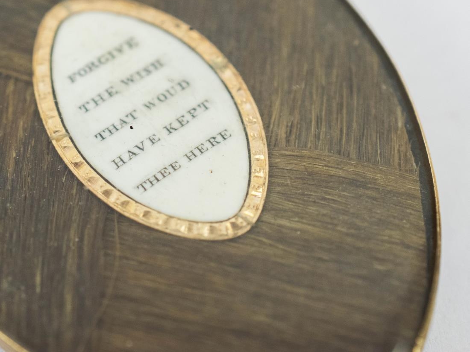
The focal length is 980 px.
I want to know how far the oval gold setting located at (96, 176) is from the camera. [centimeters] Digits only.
6.9
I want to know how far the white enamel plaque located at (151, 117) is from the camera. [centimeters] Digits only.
7.2
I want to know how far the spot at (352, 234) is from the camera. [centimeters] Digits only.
6.7
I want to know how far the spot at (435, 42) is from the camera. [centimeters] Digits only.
8.6
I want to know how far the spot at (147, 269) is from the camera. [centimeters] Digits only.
6.5
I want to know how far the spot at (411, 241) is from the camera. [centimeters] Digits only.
6.7
